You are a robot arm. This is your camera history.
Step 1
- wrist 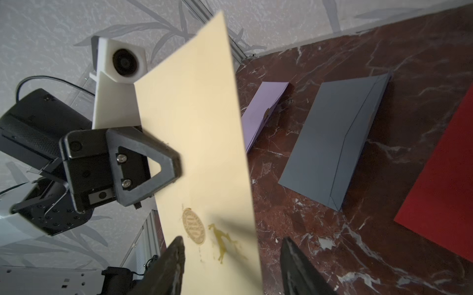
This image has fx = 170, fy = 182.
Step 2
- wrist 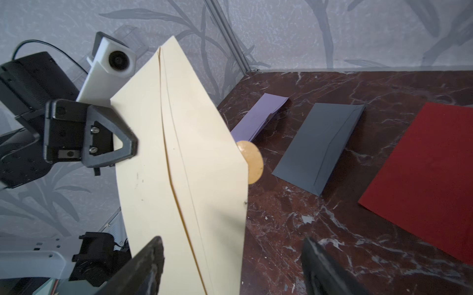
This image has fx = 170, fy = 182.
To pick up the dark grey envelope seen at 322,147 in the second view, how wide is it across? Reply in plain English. Measured across, the dark grey envelope seen at 322,147 in the second view comes to 0.109 metres.
